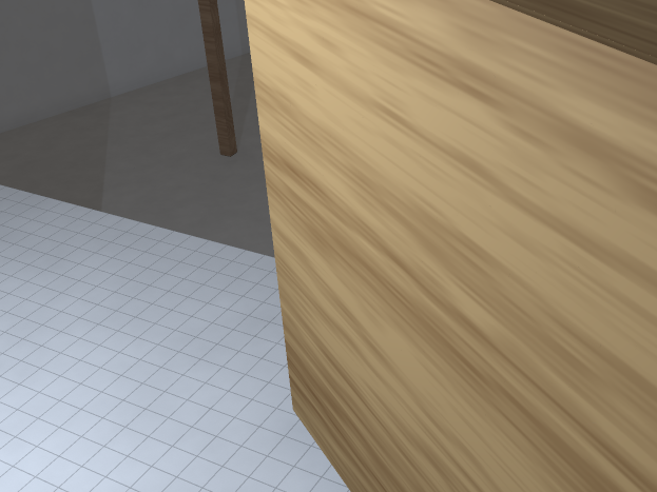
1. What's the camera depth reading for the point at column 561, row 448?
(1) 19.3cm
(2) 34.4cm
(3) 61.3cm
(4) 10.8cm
(2)
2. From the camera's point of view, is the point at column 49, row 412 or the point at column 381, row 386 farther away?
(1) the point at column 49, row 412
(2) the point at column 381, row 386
(1)
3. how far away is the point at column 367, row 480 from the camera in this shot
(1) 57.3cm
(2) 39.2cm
(1)
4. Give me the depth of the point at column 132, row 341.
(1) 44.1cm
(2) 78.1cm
(2)
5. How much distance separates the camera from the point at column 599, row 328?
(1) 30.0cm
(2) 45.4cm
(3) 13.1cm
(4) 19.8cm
(1)
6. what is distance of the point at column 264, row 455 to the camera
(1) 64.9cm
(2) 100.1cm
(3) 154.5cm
(1)
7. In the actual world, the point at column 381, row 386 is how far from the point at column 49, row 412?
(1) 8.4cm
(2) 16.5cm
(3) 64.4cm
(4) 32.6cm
(4)
